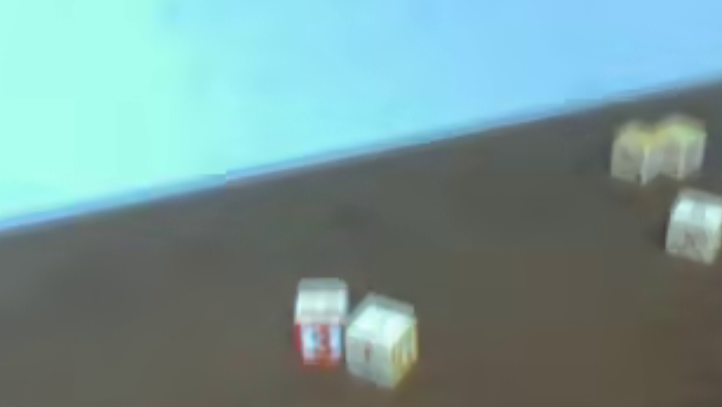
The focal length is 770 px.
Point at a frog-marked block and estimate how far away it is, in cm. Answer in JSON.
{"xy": [384, 323], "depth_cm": 42.0}
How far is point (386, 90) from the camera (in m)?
0.640
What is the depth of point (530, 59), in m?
0.670
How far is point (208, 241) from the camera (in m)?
0.557
